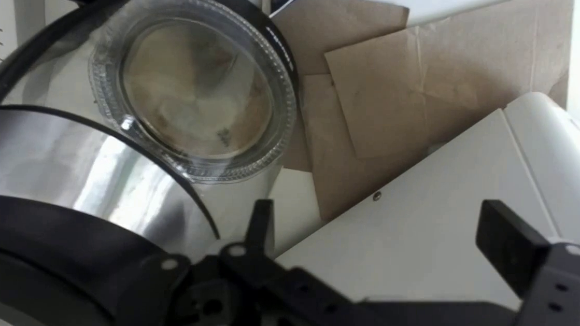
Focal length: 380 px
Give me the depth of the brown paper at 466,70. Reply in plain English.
The brown paper at 466,70 lies at roughly 10.8 inches from the camera.
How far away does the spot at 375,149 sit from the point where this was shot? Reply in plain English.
The camera sees the spot at 375,149 at a depth of 12.9 inches.
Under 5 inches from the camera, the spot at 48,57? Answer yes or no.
No.
